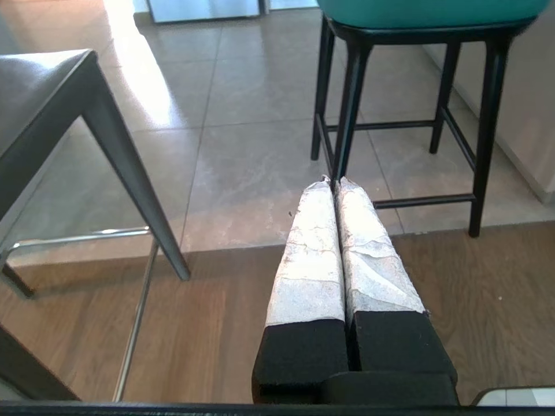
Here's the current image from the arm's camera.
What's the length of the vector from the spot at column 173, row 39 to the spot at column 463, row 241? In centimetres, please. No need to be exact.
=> Just about 185 centimetres.
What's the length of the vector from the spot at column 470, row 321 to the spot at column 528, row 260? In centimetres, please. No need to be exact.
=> Just about 26 centimetres.
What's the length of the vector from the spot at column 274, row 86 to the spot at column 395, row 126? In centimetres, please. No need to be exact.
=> Just about 69 centimetres.
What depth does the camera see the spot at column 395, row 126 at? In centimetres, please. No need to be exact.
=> 115 centimetres, roughly.
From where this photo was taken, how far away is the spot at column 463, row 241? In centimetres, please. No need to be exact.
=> Maybe 97 centimetres.
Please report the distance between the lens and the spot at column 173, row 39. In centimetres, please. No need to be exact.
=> 210 centimetres or so.
